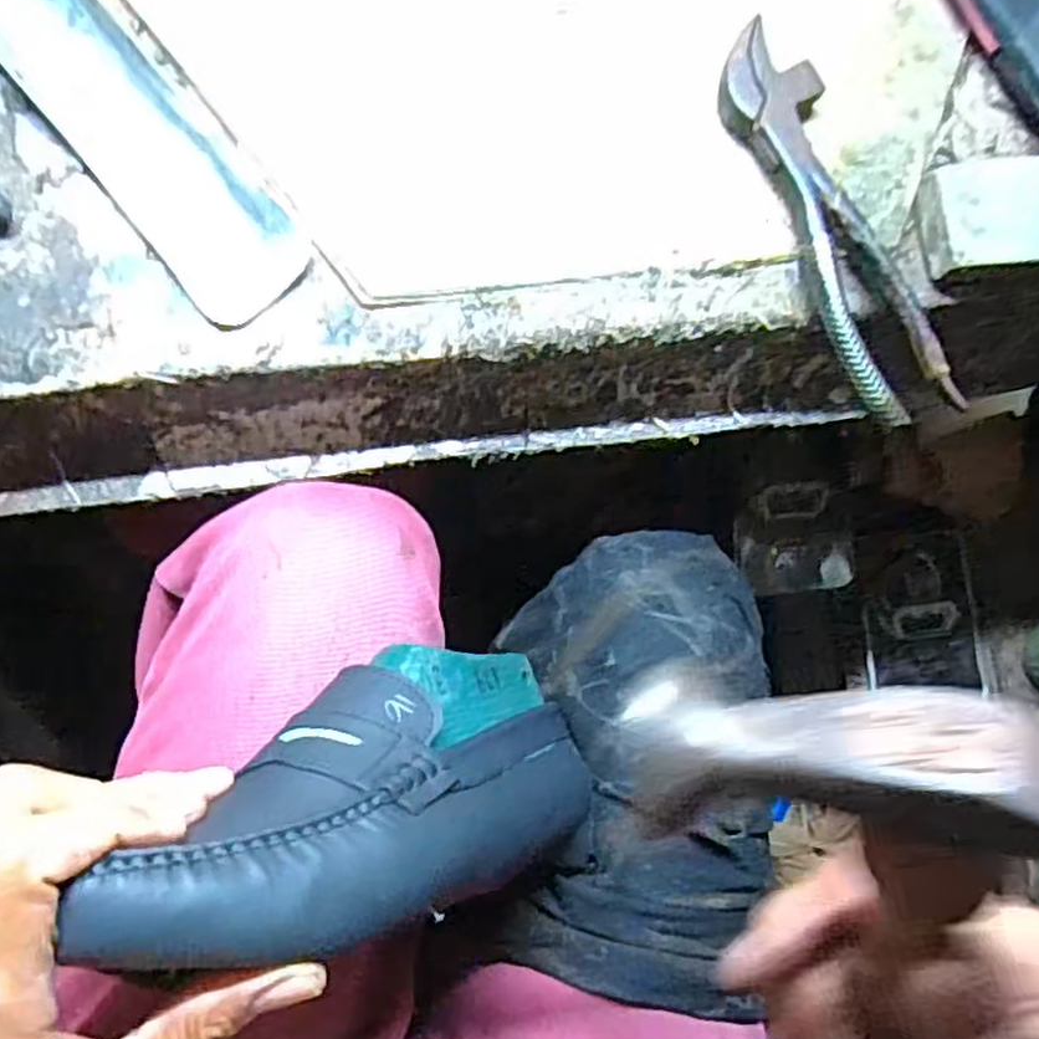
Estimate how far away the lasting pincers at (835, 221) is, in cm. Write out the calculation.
Opposite edges: (756, 15), (950, 407)
Real size ≈ 19.4 cm
Size in pixels = √((950 − 756)² + (407 − 15)²) = 437 px
Focal length ≈ 860 px
Distance = focal length × real size / size in pixels = 860 × 19.4 / 437 = 38.2 cm
